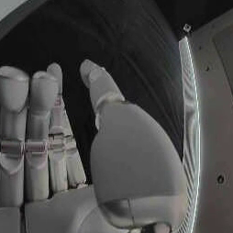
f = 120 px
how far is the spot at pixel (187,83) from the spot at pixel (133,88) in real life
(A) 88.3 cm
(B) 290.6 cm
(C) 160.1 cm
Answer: C
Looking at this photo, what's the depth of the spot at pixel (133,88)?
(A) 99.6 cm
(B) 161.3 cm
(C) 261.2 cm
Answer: A
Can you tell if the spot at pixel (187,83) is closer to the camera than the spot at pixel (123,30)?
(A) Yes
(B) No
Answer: B
